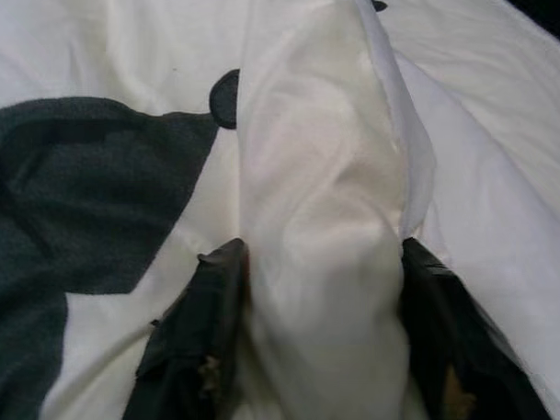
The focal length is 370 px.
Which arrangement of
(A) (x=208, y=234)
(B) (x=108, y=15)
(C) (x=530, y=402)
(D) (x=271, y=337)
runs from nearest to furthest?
(C) (x=530, y=402)
(D) (x=271, y=337)
(A) (x=208, y=234)
(B) (x=108, y=15)

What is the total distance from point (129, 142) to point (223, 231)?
37 mm

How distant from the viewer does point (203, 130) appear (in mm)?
117

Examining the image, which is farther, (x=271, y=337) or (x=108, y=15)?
(x=108, y=15)

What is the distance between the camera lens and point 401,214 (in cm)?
9.1

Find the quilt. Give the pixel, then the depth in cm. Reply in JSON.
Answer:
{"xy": [316, 203], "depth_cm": 8.5}

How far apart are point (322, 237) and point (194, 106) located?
67 mm

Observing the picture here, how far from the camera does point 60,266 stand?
91 mm

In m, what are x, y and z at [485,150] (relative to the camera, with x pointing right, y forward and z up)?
(0.076, 0.139, 0.022)

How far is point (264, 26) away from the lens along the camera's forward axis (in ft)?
0.361

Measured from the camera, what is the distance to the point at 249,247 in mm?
97

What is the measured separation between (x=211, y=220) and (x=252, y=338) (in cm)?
3.7

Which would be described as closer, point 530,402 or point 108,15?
point 530,402

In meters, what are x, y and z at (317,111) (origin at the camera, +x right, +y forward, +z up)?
(0.010, 0.097, 0.025)

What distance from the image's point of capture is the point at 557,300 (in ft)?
0.348

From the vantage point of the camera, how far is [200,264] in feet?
0.275

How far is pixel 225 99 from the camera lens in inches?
4.80
